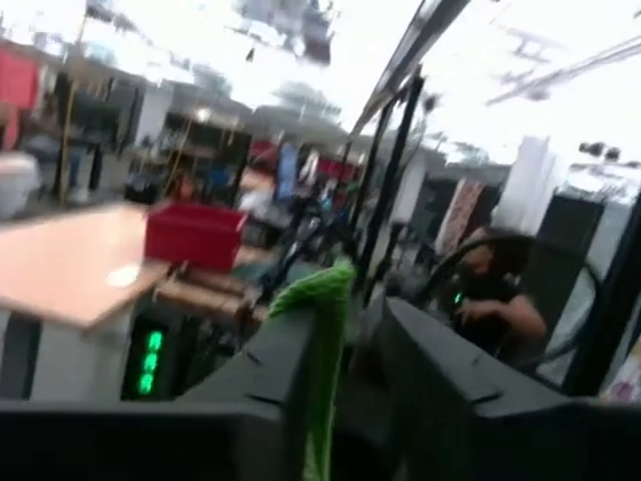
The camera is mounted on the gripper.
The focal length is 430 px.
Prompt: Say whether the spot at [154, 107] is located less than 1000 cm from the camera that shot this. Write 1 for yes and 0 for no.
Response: 1

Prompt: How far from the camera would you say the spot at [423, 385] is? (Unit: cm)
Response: 8.0 cm

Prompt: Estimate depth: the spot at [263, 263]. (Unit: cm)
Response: 234.5 cm

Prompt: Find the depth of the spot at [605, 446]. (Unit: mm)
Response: 39 mm

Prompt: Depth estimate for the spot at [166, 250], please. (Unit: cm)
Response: 203.8 cm

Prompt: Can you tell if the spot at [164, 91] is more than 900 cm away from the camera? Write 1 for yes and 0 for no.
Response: 0

